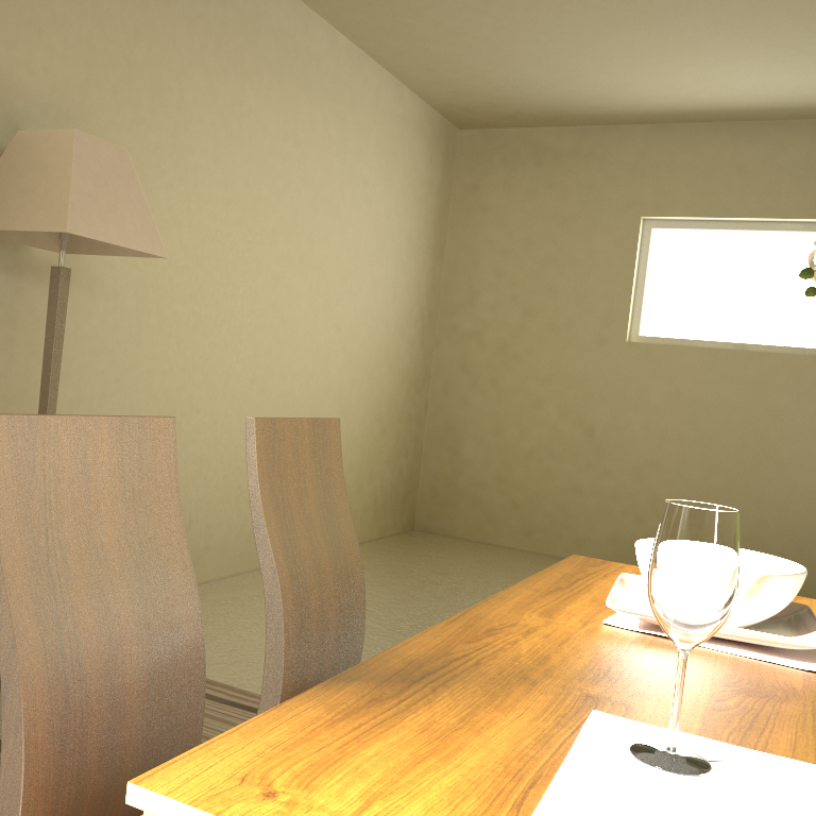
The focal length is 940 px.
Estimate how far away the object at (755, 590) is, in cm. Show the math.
Endpoints: (636, 559), (806, 577)
True span ≈ 25.2 cm
Apparent span = √((806 - 636)² + (577 - 559)²) = 171 px
Distance from the camera = focal length · true span / apparent span = 940 · 25.2 / 171 = 138.5 cm
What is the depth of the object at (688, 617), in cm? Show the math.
Endpoints: (704, 502), (665, 771)
True span ≈ 24.3 cm
Apparent span = √((704 - 665)² + (771 - 502)²) = 272 px
Distance from the camera = focal length · true span / apparent span = 940 · 24.3 / 272 = 84.0 cm
